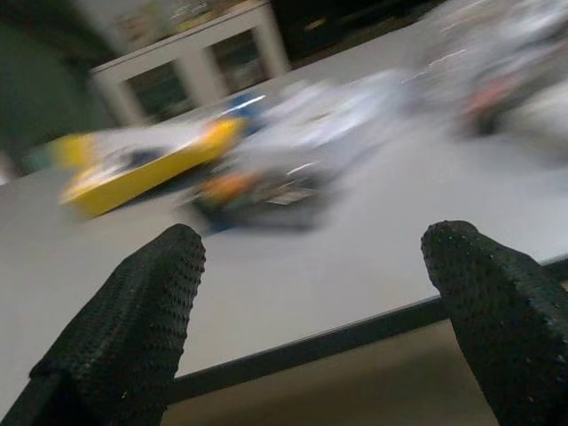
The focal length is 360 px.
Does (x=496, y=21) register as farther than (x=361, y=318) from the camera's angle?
Yes

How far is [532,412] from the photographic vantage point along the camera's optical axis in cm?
6.1

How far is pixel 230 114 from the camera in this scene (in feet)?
1.47

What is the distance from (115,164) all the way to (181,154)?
0.11 metres

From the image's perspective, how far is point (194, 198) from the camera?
0.26 m

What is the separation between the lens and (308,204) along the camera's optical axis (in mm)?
240

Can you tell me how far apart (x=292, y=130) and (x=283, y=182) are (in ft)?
0.31

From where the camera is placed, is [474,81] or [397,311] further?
[474,81]

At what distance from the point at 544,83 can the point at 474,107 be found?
44 millimetres

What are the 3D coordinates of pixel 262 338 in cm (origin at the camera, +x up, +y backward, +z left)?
(-6.1, -17.5, 1.3)

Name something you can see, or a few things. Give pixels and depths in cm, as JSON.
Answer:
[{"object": "dark packet", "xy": [256, 191], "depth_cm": 24.4}]

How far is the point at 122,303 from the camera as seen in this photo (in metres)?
0.07

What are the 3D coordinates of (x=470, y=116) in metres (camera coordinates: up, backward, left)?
(0.069, -0.260, -0.131)

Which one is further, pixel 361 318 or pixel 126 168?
pixel 126 168

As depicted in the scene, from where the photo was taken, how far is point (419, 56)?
32.4cm

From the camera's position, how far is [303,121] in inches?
13.00

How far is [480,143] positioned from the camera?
9.92 inches
